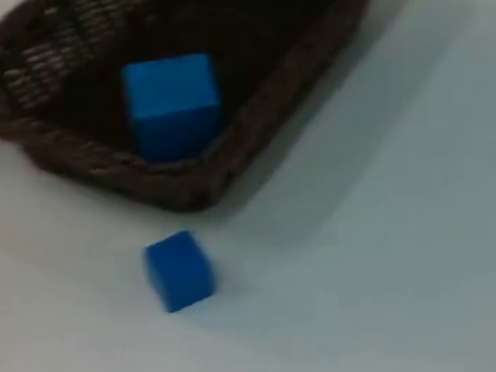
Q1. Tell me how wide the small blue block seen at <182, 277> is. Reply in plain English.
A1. From the image, the width of the small blue block seen at <182, 277> is estimated at 32 millimetres.

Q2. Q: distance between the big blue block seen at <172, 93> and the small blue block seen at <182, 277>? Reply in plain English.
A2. In the real scene, the big blue block seen at <172, 93> and the small blue block seen at <182, 277> are separated by 113 millimetres, point to point.

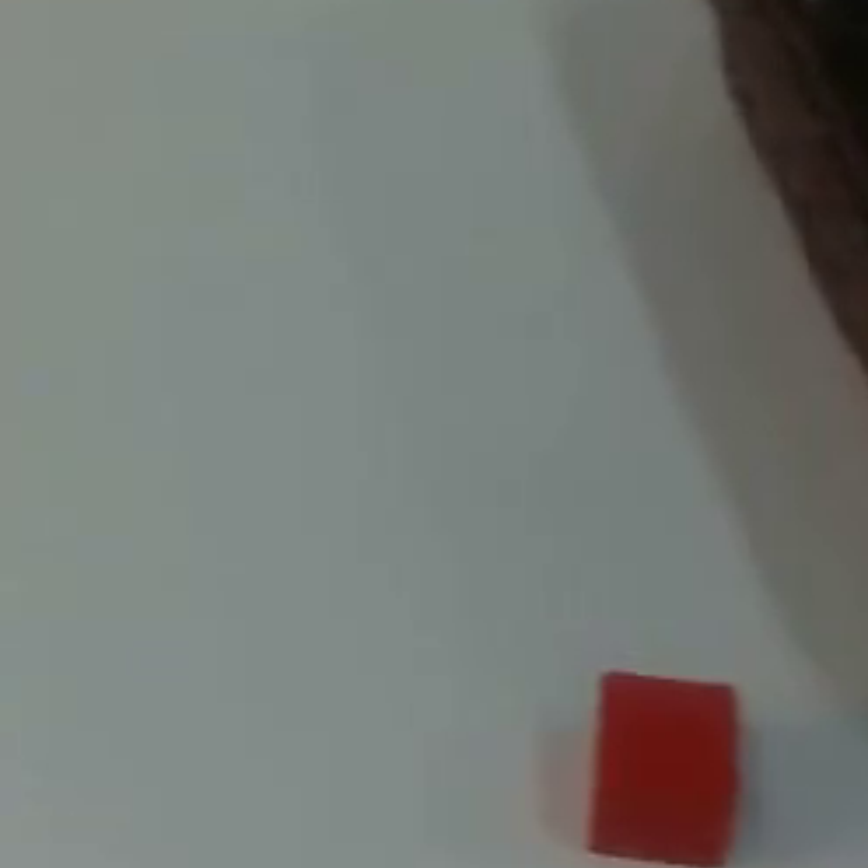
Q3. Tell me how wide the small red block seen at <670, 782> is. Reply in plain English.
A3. From the image, the width of the small red block seen at <670, 782> is estimated at 28 millimetres.

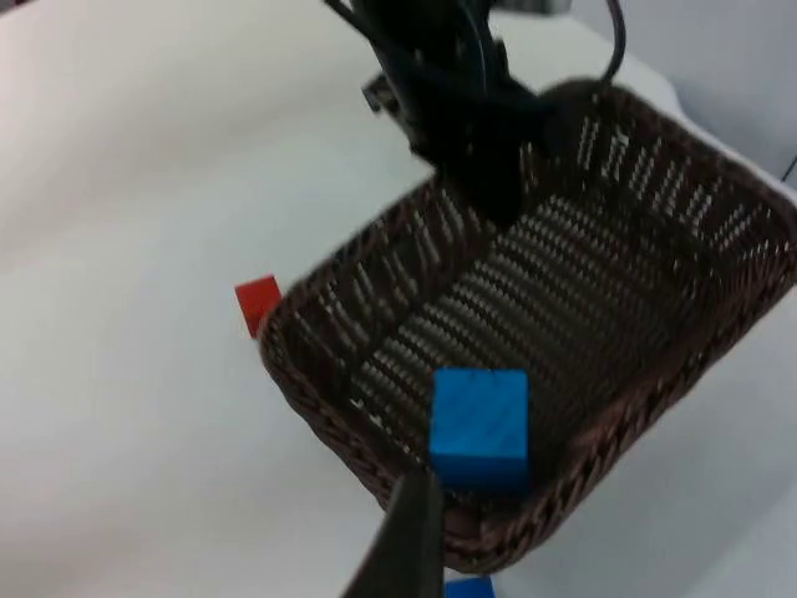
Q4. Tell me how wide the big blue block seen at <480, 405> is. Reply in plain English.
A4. From the image, the width of the big blue block seen at <480, 405> is estimated at 55 millimetres.

